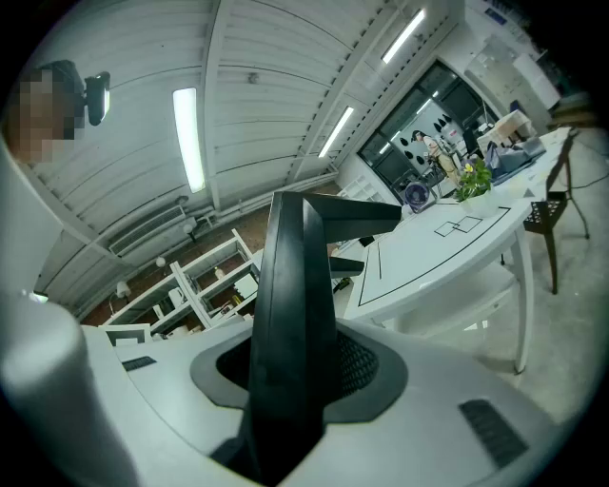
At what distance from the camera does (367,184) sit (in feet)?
12.206

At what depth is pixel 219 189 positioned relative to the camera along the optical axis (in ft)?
7.715

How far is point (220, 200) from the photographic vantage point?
2596 mm

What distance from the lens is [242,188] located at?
2786mm

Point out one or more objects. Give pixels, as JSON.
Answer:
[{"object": "table", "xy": [447, 248]}]

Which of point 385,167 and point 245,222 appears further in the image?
point 385,167

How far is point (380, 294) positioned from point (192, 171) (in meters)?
1.988

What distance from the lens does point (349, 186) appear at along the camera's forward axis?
385.7 cm

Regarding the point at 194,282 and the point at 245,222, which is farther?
the point at 245,222

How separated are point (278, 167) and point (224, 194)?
4.300 ft

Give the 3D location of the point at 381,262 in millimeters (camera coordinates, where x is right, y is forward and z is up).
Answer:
(360, 600, -73)

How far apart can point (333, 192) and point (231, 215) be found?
314.4 centimetres

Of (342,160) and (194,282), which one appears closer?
(194,282)

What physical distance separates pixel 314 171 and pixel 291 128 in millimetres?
2021

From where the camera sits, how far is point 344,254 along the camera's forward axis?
228.3 centimetres

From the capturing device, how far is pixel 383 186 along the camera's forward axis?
3.633 m

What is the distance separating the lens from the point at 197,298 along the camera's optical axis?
158.3 centimetres

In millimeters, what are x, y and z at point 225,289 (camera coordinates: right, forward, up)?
(-1294, 2214, -723)
